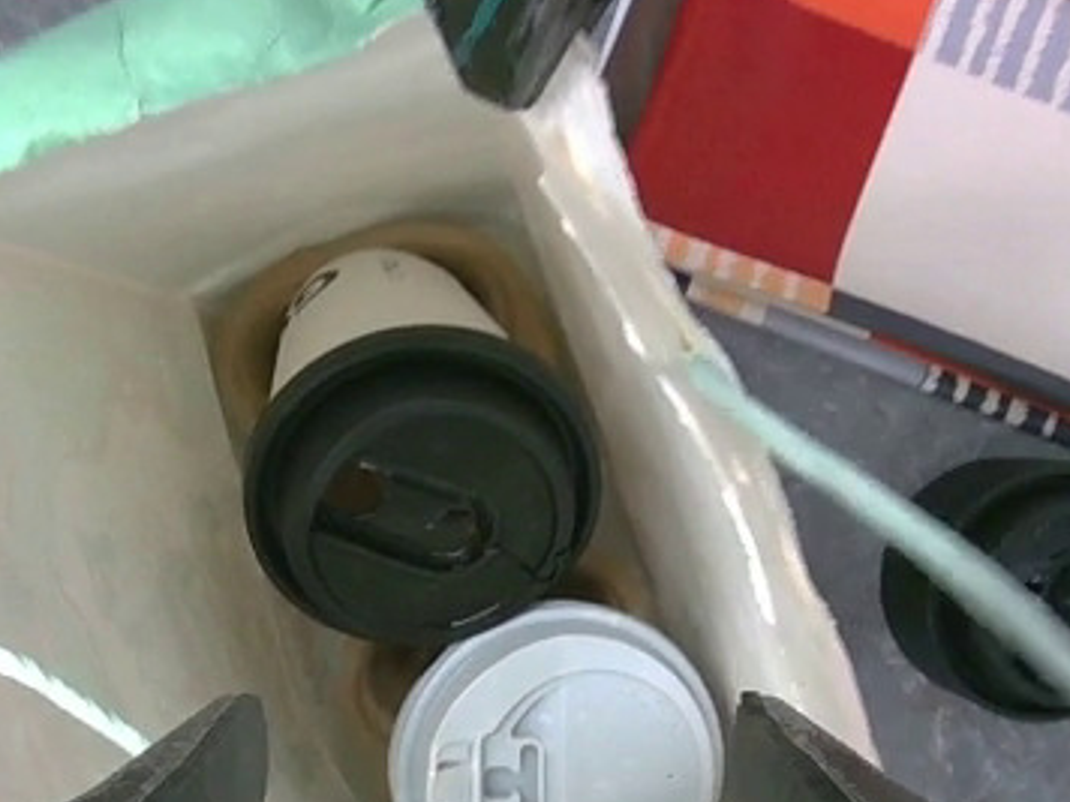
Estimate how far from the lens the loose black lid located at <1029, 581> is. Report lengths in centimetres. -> 38.2 cm.
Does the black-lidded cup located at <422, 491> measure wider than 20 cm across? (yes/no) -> No.
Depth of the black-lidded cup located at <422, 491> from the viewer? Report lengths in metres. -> I'd estimate 0.290 m.
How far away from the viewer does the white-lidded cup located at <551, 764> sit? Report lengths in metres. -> Somewhere near 0.308 m.
